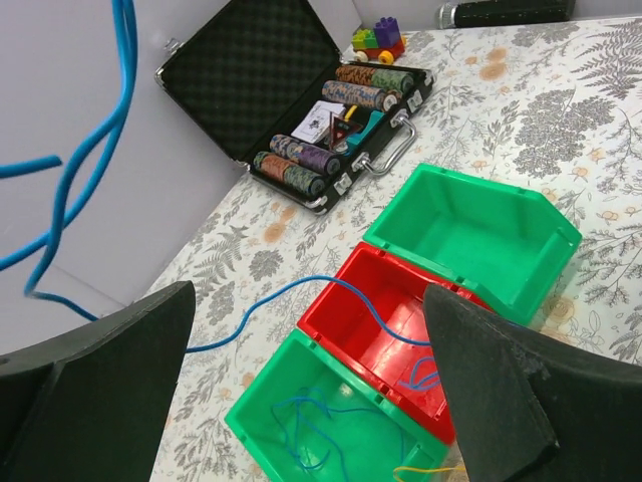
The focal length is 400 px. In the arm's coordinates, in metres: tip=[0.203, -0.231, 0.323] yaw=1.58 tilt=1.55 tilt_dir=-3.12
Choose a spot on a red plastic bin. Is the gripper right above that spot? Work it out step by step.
Red plastic bin: at (339, 321)
Spot straight below the gripper: (454, 448)
Error right in the picture ~ -0.096 m
Error up in the picture ~ 0.136 m
Picture right, in the arm's axes = (cos(yaw), sin(yaw)) = (cos(1.58), sin(1.58)) = (-0.009, 1.000)
Picture up, in the arm's axes = (-sin(yaw), cos(yaw)) = (-1.000, -0.009)
Move = error right * picture right + error up * picture up = -0.096 * (-0.009, 1.000) + 0.136 * (-1.000, -0.009) = (-0.135, -0.097) m
Target = tip + move = (0.203, -0.231) + (-0.135, -0.097) = (0.068, -0.328) m
Length of the move = sqrt((-0.135)**2 + (-0.097)**2) = 0.166 m
Lined up (within 0.02 m)? 0.166 >= 0.02, so no
